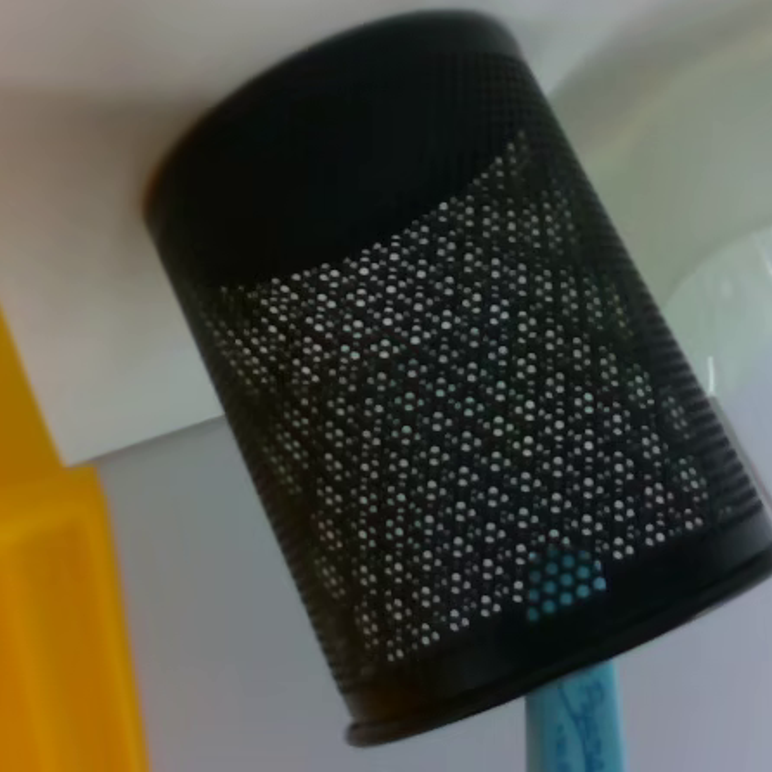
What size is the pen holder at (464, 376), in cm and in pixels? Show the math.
Real size ≈ 10.3 cm
Edge pixels: (258, 77), (586, 669)
Apparent size = sqrt((586 - 258)^2 + (669 - 77)^2) = 677 px
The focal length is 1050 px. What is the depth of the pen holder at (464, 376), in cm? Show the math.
Distance = focal length * real size / apparent size = 1050 * 10.3 / 677 = 16.0 cm
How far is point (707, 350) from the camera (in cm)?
37.8
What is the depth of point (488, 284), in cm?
16.3
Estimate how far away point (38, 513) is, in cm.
11.7
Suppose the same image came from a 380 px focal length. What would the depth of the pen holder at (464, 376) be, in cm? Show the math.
Distance = focal length * real size / apparent size = 380 * 10.3 / 677 = 5.8 cm
